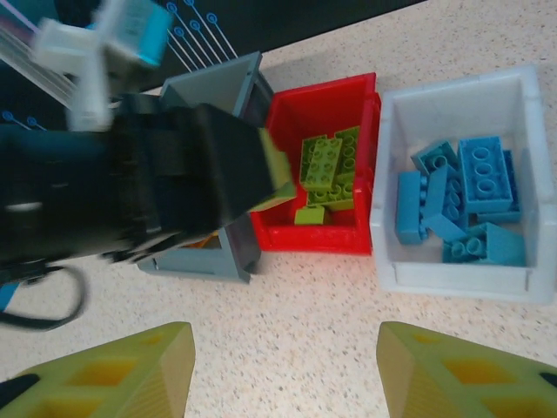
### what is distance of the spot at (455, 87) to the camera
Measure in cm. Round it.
29 cm

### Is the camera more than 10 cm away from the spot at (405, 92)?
yes

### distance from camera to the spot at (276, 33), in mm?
565 mm

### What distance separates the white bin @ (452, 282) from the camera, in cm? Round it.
26 cm

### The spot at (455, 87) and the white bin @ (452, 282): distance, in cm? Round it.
17 cm

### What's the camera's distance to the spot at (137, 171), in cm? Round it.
13 cm

